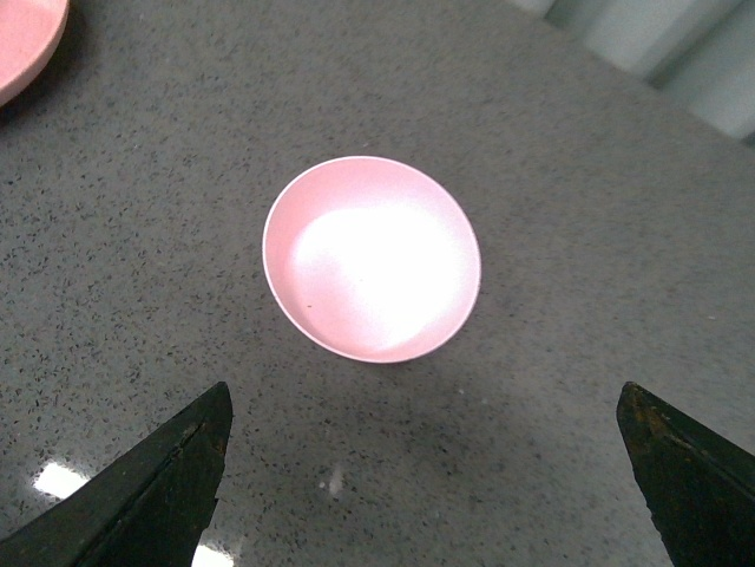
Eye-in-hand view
Is the bowl at (371,253) still farther away than 300 millimeters along the line the tool tip is pointing? Yes or no? -> no
How much lateral travel brings the tool tip in line with the bowl at (371,253), in mm? -> left 13
